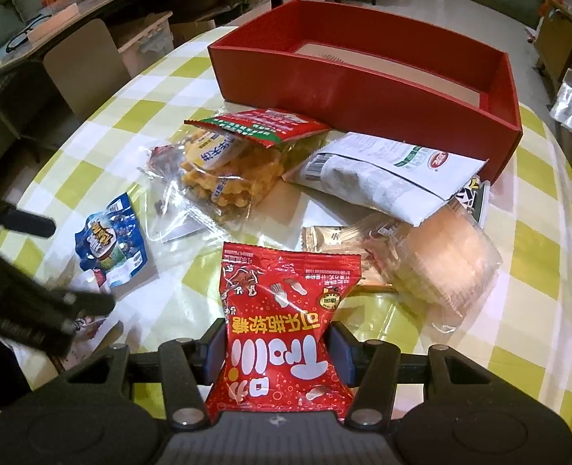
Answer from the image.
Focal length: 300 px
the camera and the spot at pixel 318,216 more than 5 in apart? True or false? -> true
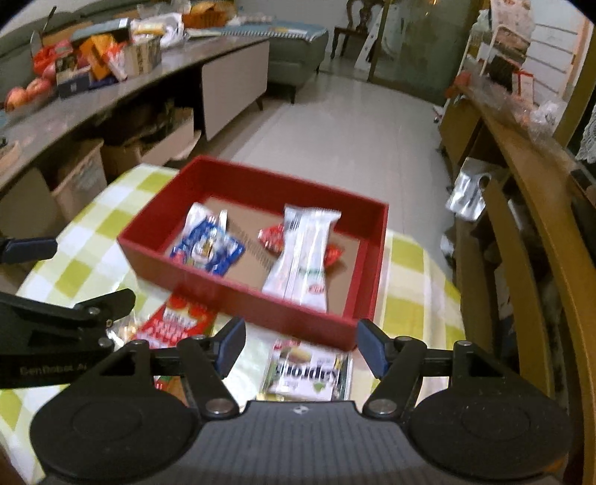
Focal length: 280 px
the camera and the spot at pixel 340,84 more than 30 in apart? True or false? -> true
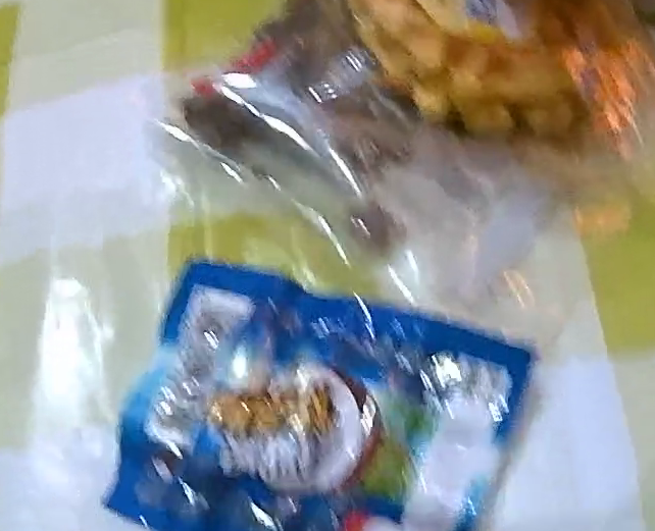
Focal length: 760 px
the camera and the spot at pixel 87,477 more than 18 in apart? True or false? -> false
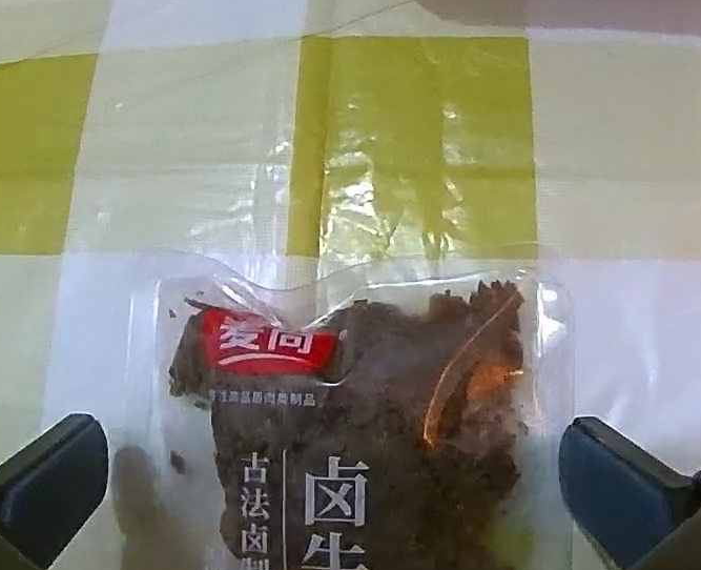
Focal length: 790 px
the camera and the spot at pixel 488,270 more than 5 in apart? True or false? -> true
